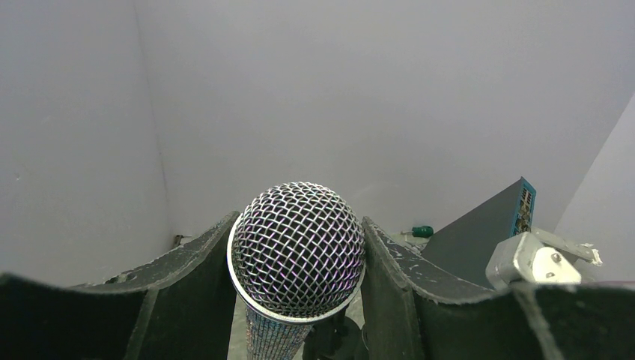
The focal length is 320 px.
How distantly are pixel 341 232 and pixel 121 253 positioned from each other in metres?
0.593

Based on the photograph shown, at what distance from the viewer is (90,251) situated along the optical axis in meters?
0.475

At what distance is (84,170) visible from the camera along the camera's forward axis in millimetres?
457

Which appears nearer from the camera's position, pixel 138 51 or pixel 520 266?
pixel 520 266

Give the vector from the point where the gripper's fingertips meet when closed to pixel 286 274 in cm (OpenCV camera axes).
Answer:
(-0.4, 1.2, -4.5)

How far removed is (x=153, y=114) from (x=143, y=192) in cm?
18.7

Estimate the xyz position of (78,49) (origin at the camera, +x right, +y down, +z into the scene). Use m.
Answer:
(-0.329, -0.183, 0.440)

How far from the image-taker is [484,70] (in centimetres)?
76.6

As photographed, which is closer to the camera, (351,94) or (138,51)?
(138,51)

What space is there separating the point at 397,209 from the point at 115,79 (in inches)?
29.51

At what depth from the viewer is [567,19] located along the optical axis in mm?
723

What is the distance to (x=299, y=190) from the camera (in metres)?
0.118

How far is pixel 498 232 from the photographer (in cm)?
58.7

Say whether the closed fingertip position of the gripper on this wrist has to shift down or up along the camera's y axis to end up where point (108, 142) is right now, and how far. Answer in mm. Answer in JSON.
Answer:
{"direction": "up", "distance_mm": 82}

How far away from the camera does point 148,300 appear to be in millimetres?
62

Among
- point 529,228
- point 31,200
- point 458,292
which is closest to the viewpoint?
point 458,292

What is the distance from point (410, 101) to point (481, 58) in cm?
18.7

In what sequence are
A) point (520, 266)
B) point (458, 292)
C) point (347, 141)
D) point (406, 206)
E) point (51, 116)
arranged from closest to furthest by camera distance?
point (458, 292)
point (520, 266)
point (51, 116)
point (347, 141)
point (406, 206)

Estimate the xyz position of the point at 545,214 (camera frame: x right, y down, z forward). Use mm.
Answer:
(726, 101, 1015)

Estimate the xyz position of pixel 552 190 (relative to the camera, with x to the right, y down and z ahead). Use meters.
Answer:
(0.714, 0.024, 0.969)

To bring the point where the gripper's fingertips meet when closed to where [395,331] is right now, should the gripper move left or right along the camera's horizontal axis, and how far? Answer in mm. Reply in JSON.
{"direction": "right", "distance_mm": 25}

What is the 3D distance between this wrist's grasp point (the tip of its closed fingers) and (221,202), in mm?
769

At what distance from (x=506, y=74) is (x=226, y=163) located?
2.367 feet

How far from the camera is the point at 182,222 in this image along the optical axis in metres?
0.892

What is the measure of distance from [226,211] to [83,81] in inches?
19.53

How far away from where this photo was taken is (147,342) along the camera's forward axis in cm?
6.2

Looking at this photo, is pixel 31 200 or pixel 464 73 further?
pixel 464 73
